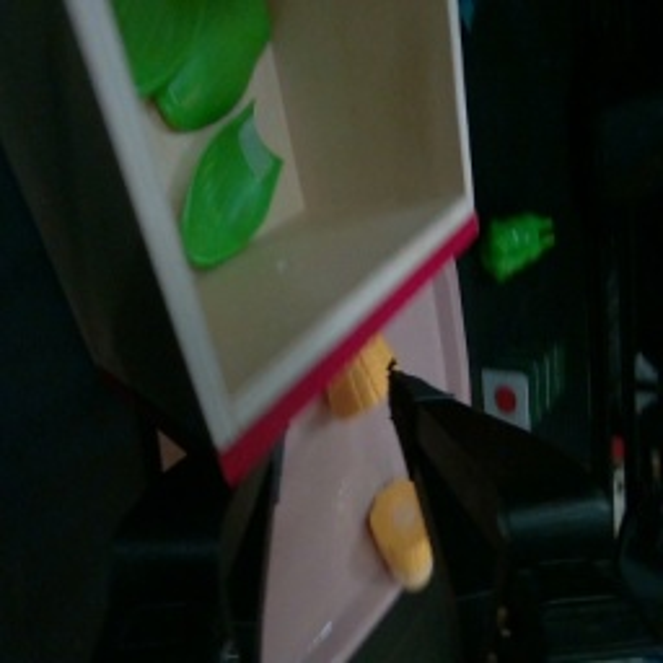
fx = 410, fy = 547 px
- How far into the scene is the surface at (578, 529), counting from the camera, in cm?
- About 7.2cm
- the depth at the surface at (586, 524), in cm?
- About 7.2cm
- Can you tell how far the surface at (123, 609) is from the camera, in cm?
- About 6.9cm
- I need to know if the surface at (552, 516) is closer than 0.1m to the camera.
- Yes
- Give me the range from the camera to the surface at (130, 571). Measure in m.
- About 0.069m
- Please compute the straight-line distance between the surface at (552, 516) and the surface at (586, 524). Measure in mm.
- About 6mm
